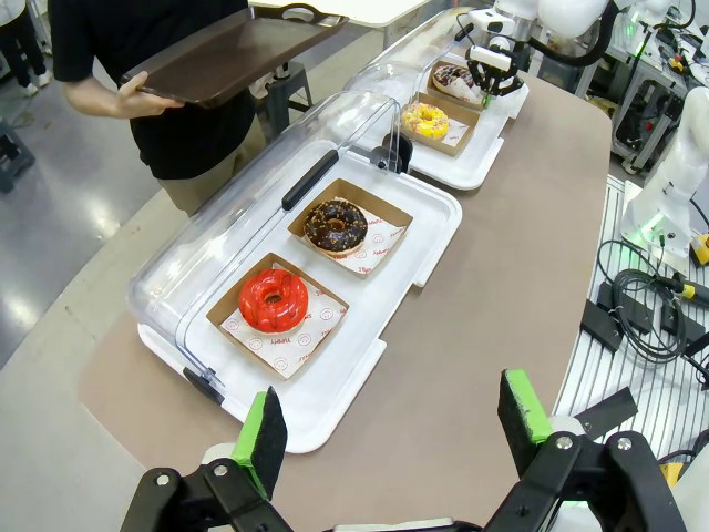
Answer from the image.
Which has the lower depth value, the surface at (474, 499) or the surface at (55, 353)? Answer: surface at (474, 499)
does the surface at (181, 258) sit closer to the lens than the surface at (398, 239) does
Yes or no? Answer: yes
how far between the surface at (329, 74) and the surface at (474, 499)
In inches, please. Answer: 95.4
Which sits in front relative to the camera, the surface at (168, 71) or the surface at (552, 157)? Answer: surface at (168, 71)
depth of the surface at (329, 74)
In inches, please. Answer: 90.6
